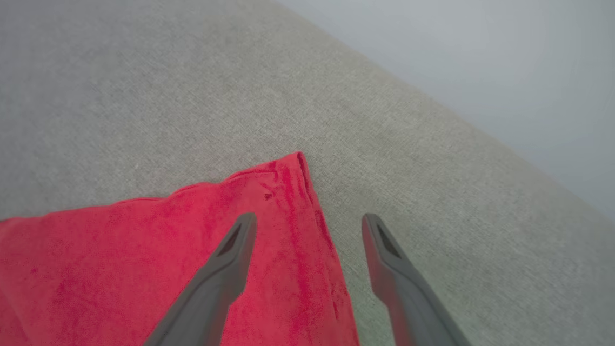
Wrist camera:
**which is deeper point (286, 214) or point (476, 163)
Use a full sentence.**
Of point (286, 214) and point (476, 163), the one with the larger depth is point (476, 163).

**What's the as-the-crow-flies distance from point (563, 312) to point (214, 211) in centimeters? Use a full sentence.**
A straight line from point (563, 312) to point (214, 211) would be 23.8 centimeters long.

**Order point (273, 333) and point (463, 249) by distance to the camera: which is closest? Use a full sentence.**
Comparing how far point (273, 333) and point (463, 249) are from the camera, the nearer is point (273, 333).

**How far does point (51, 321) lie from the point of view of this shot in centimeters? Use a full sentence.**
The distance from the camera to point (51, 321) is 14.4 centimeters.

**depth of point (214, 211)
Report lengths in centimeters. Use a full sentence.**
The distance between the lens and point (214, 211) is 17.3 centimeters.

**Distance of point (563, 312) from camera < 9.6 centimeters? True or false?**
false

